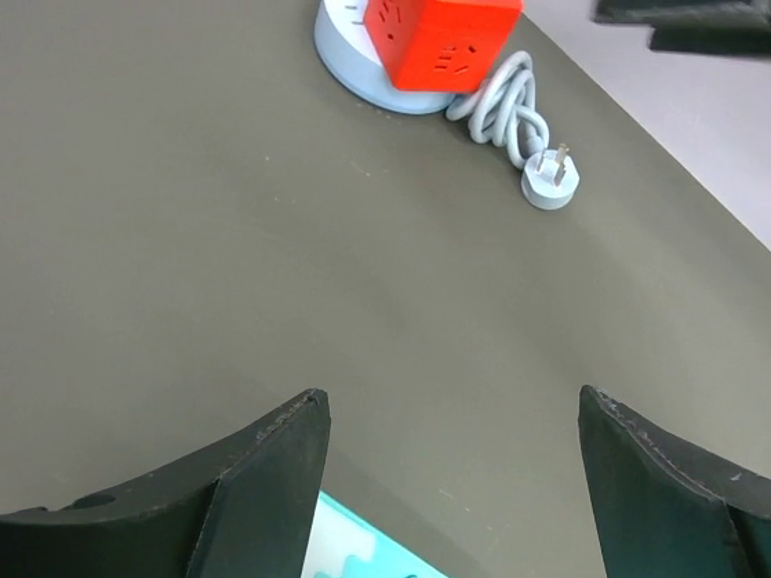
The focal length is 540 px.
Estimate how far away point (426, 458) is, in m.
0.257
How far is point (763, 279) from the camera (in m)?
0.448
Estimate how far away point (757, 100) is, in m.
0.444
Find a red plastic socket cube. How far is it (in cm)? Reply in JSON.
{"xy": [436, 44], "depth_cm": 28.9}
